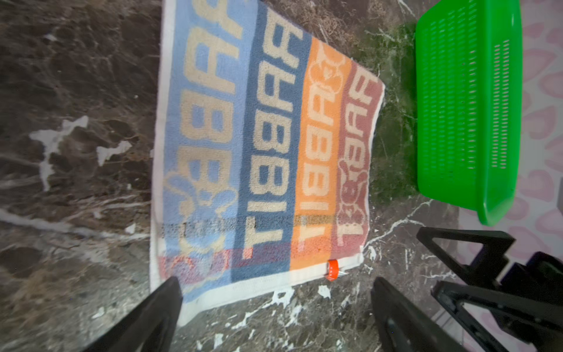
Input: Can you tell how far the spot at pixel x=504, y=166 is from the camera, in mm?
Output: 413 mm
Input: What's the z-distance of the spot at pixel x=78, y=47 from the camera, in mm?
Output: 120 mm
Input: Distance of the spot at pixel x=240, y=121 from the lens, in mm?
Output: 174 mm
Input: Report the depth value at the spot at pixel x=182, y=148. I need it in mm.
Output: 151 mm
Input: Along the viewing direction, how far away is the spot at pixel x=203, y=248, in mm?
Output: 159 mm
Input: How far away does the spot at pixel x=321, y=22 sit from the point where this was shot, in mm?
Output: 233 mm
Input: What is the Euclidean distance between the spot at pixel x=106, y=341 and the spot at pixel x=182, y=148, in mm?
Output: 114 mm
Input: From the camera, how far is the spot at pixel x=106, y=341, in mm?
Output: 61 mm
